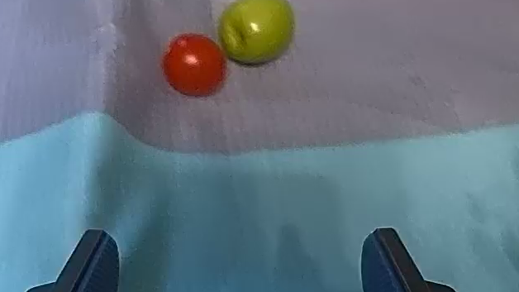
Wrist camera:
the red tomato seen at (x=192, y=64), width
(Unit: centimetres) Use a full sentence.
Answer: The span of the red tomato seen at (x=192, y=64) from edge to edge is 2.9 cm.
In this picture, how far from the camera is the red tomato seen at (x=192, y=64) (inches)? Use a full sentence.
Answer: The red tomato seen at (x=192, y=64) lies at roughly 8.6 in from the camera.
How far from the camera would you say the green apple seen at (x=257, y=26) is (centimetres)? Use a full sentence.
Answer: From the viewpoint of this photo, the green apple seen at (x=257, y=26) is 23.4 cm away.
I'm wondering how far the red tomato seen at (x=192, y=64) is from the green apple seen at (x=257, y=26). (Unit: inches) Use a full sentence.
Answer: The estimated distance from the red tomato seen at (x=192, y=64) to the green apple seen at (x=257, y=26) is 1.5 in.
